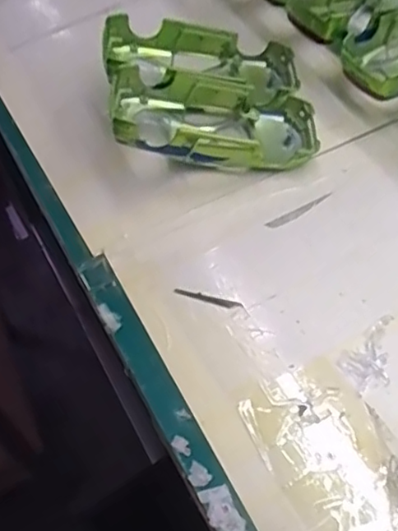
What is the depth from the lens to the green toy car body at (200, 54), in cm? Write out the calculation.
Opposite edges: (102, 44), (298, 79)
True span parallel to the image plane ≈ 13.8 cm
Span in pixels = sqrt((298 - 102)^2 + (79 - 44)^2) = 199 px
Focal length ≈ 620 px
Distance from the camera = focal length * true span / span in pixels = 620 * 13.8 / 199 = 43.0 cm
